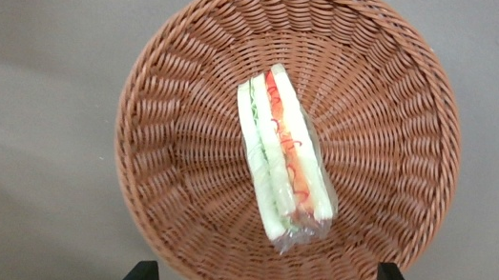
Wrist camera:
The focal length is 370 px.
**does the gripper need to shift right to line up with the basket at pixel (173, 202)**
no

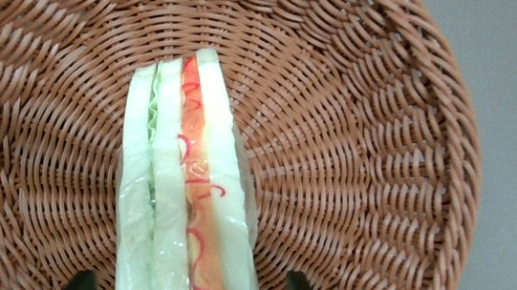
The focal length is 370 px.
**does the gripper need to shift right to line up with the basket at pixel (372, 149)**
yes

